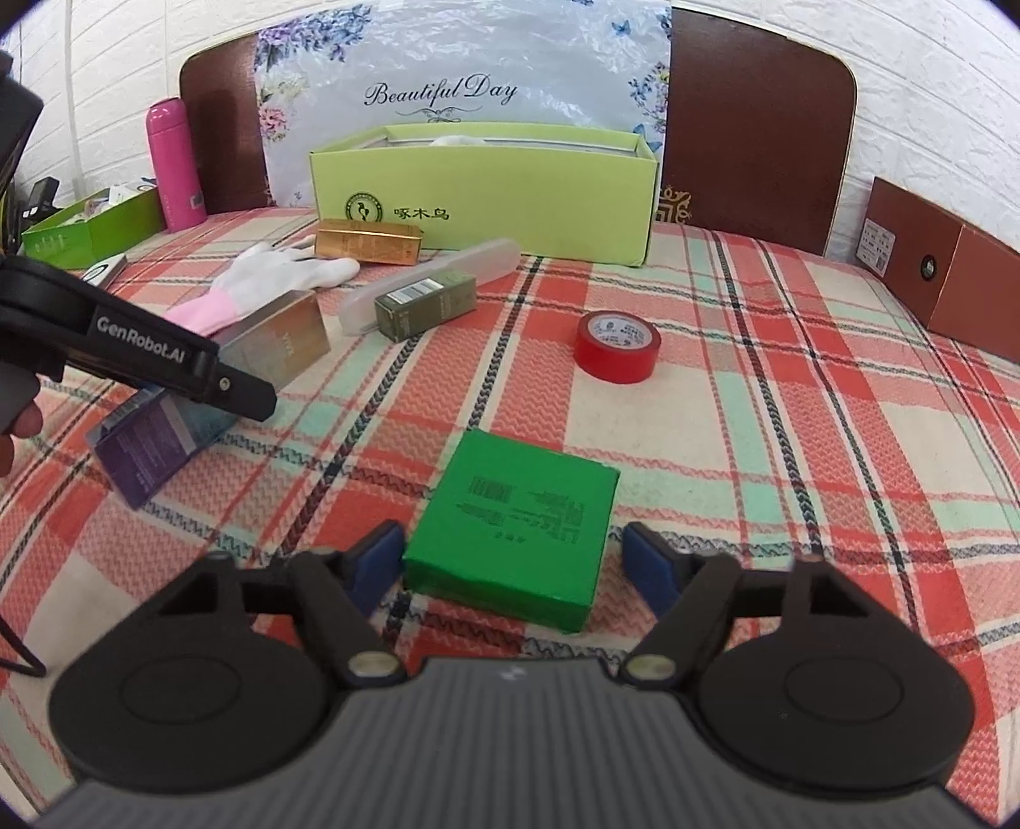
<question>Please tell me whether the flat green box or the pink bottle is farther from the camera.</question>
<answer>pink bottle</answer>
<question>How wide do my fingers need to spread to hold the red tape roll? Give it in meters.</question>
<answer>0.044</answer>
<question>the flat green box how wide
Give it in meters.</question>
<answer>0.054</answer>
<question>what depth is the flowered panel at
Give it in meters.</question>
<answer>0.416</answer>
